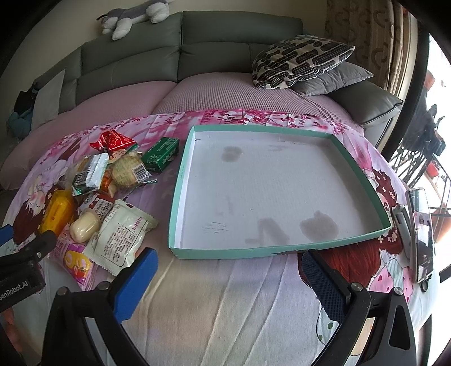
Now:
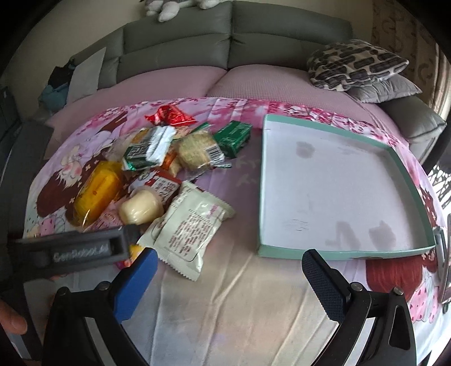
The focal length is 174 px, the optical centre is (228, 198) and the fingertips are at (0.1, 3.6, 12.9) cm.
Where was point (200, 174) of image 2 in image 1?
[131, 192]
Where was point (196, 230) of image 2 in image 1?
[124, 240]
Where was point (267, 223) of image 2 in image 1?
[185, 229]
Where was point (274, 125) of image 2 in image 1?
[203, 135]
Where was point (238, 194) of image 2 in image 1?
[163, 205]
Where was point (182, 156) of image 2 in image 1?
[115, 178]
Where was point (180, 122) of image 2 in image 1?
[118, 145]
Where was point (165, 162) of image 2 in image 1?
[103, 185]
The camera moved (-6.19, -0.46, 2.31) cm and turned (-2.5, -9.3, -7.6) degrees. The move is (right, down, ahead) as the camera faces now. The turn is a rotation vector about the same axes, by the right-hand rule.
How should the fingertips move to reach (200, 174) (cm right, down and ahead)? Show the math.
Match in image 1: (131, 192)
Lens distortion: too large to triangulate
Depth by eye ≈ 20.6 cm
Right of the camera = (x − centre x) × depth / focal length = (200 − 228) × 20.6 / 174 = -3.3 cm
Down from the camera = (y − centre y) × depth / focal length = (174 − 198) × 20.6 / 174 = -2.8 cm
From the fingertips = (right, down, depth) − fingertips = (-3.3, -2.8, 20.6) − (0.1, 3.6, 12.9) = (-3.4, -6.4, 7.7) cm
Between the fingers? no
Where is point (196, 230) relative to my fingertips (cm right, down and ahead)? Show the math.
Match in image 1: (124, 240)
Lens distortion: too large to triangulate
Depth by eye ≈ 15.9 cm
Right of the camera = (x − centre x) × depth / focal length = (196 − 228) × 15.9 / 174 = -2.9 cm
Down from the camera = (y − centre y) × depth / focal length = (230 − 198) × 15.9 / 174 = 2.9 cm
From the fingertips = (right, down, depth) − fingertips = (-2.9, 2.9, 15.9) − (0.1, 3.6, 12.9) = (-3.0, -0.7, 3.0) cm
Between the fingers? no
